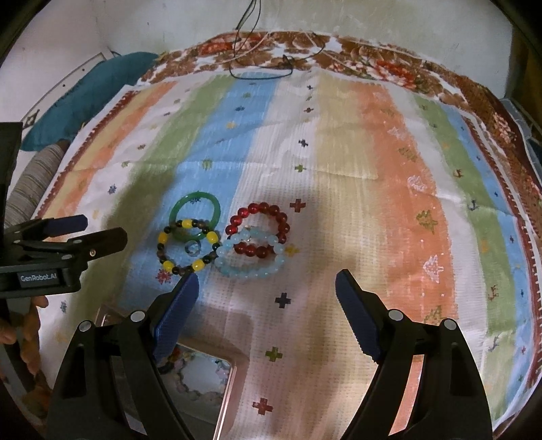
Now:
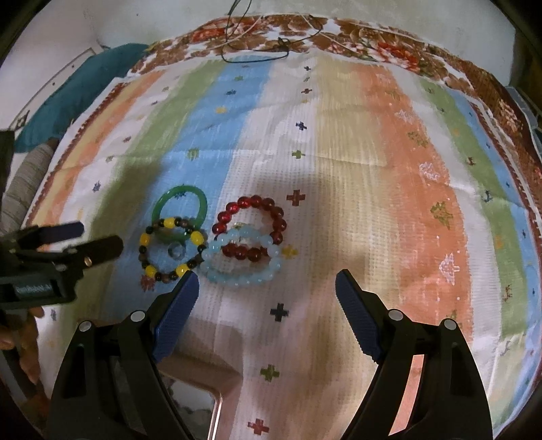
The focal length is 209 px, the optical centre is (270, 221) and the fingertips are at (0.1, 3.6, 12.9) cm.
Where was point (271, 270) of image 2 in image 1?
[276, 265]
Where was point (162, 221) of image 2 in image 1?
[180, 222]
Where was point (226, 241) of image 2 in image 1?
[238, 240]
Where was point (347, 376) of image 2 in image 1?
[342, 358]
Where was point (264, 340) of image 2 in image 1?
[269, 325]
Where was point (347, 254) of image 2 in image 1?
[341, 253]
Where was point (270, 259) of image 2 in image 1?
[275, 256]
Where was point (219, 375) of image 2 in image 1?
[230, 353]
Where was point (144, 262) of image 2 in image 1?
[161, 258]
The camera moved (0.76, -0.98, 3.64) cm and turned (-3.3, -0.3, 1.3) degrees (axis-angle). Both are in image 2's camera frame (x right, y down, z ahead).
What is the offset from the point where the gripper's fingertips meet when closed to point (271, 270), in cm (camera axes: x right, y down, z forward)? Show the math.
Match in image 1: (276, 265)
Lens distortion: small
Corrected for the turn = (276, 265) rotated by (3.3, 0.3, -1.3) degrees = (278, 252)
Disparity in y = 252 - 270 = -18 px
Pixels from centre = 252 - 221 = 31 px
Depth = (focal length * move down - pixels from centre * move ahead) / disparity = (209 * (-0.98) - 31 * 3.64) / (-18) = (-204.82 - 112.84) / (-18) = -317.66 / (-18) = 17.6 cm
Right of the camera: about 0.0 cm
Down from the camera: about 4.3 cm
From the fingertips = (right, down, depth) - fingertips = (0.0, 4.3, 17.6) - (0.1, 3.6, 12.9) = (-0.1, 0.7, 4.7) cm
If I closed now, would that point be between the fingertips? no
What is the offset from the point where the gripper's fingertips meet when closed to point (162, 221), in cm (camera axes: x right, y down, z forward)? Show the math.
Match in image 1: (180, 222)
Lens distortion: too large to triangulate
Depth: about 21.1 cm
Right of the camera: about -12.1 cm
Down from the camera: about 0.0 cm
From the fingertips = (right, down, depth) - fingertips = (-12.1, 0.0, 21.1) - (0.1, 3.6, 12.9) = (-12.2, -3.6, 8.2) cm
If I closed now, would that point be between the fingertips? no
